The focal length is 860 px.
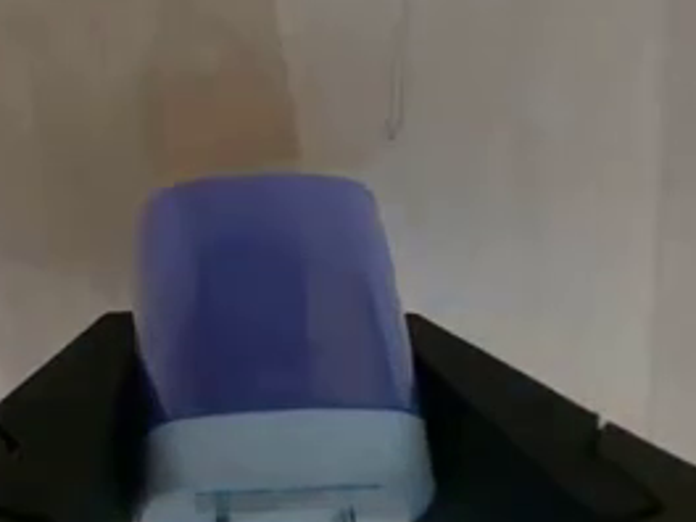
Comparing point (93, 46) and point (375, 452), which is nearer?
point (375, 452)

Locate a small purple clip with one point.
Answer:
(270, 304)

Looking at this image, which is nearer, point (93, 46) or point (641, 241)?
point (93, 46)

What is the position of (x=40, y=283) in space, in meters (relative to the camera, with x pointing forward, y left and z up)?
(0.120, 0.045, -0.003)

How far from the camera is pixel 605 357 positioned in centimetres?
15.3

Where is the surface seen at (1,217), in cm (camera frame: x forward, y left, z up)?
(11.3, 4.8, 0.6)

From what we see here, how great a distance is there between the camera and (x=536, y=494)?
0.239 feet

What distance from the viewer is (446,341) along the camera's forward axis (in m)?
0.101

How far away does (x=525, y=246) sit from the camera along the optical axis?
0.448 feet

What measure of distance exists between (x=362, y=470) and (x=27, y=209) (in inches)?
2.44

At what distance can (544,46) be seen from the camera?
0.119m

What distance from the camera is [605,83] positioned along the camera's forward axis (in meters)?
0.124

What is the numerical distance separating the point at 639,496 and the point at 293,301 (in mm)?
32

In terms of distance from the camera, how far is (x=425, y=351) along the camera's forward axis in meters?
0.096

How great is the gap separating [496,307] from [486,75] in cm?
4.0

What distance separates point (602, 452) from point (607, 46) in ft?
0.213

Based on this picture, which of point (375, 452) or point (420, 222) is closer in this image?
point (375, 452)

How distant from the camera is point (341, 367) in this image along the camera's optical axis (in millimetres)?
81
